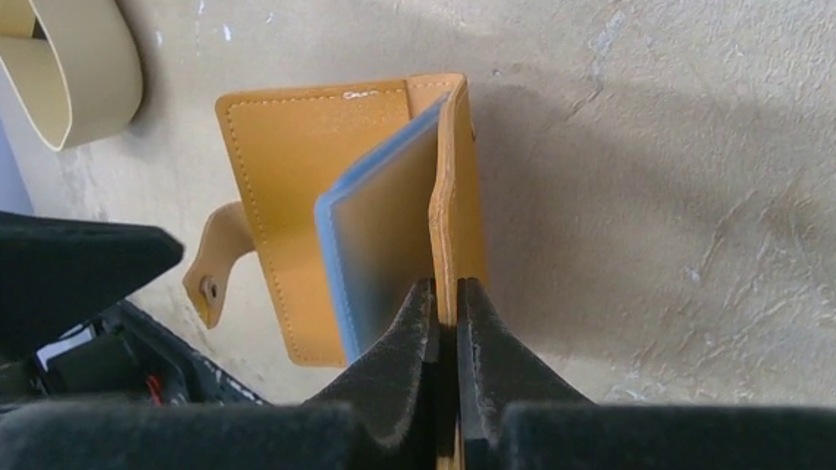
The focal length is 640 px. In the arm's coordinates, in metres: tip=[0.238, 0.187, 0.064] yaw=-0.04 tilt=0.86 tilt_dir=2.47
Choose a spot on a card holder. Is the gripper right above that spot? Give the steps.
Card holder: at (354, 213)
Where the gripper would land: (579, 217)
Gap right in the image ≈ -0.010 m
Gap up in the image ≈ 0.022 m
Image right, in the arm's axes = (cos(yaw), sin(yaw)) = (cos(-0.04), sin(-0.04)) = (0.999, -0.040)
Image up, in the arm's axes = (-sin(yaw), cos(yaw)) = (0.040, 0.999)
Move = gap right × image right + gap up × image up = -0.010 × (0.999, -0.040) + 0.022 × (0.040, 0.999) = (-0.009, 0.022) m
Target = tip + move = (0.238, 0.187) + (-0.009, 0.022) = (0.229, 0.209) m
Length of the move = √((-0.009)² + 0.022²) = 0.024 m
Lined up (within 0.02 m)? 0.024 ≥ 0.02, so no
